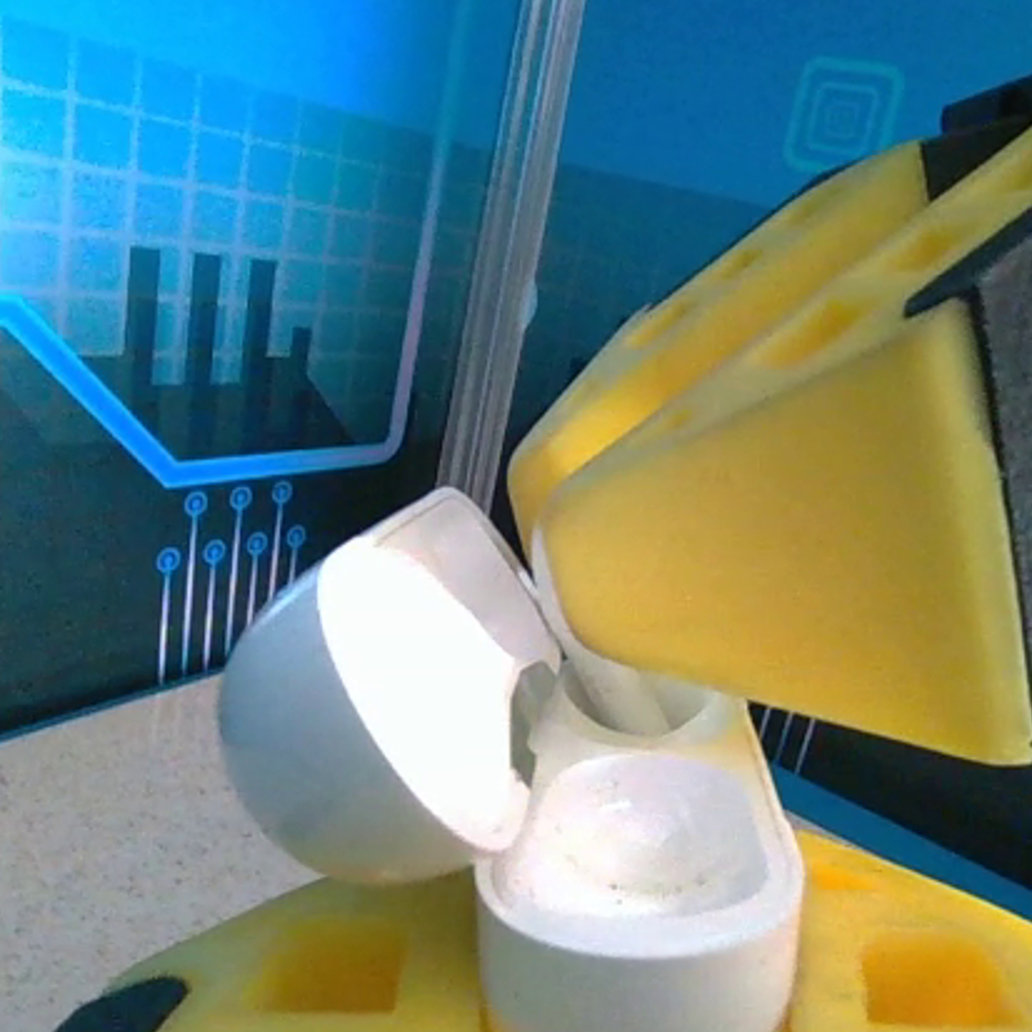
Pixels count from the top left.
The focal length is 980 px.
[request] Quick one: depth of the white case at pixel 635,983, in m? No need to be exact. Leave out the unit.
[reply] 0.05
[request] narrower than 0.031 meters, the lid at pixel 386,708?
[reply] Yep
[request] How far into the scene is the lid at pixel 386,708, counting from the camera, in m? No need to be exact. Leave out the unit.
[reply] 0.06
